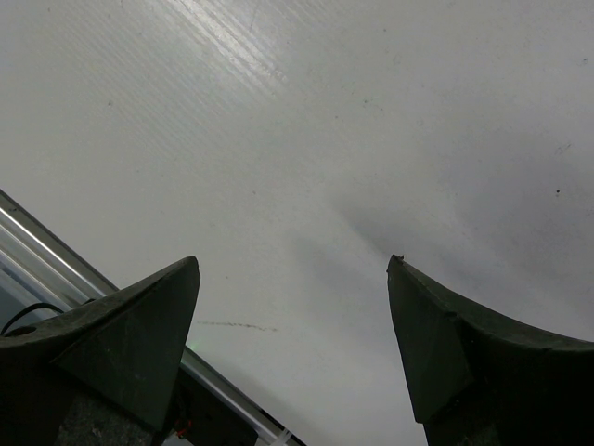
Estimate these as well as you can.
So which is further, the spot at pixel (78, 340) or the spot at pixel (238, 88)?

The spot at pixel (238, 88).

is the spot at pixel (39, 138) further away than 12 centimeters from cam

Yes.

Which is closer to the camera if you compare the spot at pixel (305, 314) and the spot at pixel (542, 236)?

The spot at pixel (542, 236).

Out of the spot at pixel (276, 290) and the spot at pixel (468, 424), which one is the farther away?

The spot at pixel (276, 290).

